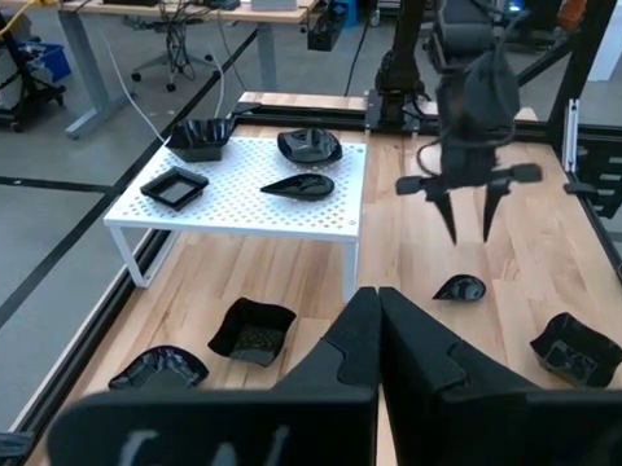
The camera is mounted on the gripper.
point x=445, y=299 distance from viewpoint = 22.7 inches
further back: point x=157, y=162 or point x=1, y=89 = point x=1, y=89
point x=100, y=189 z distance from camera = 88.6 inches
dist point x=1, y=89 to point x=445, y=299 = 123.1 inches
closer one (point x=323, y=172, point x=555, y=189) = point x=323, y=172
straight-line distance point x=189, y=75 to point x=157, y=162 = 118.6 inches
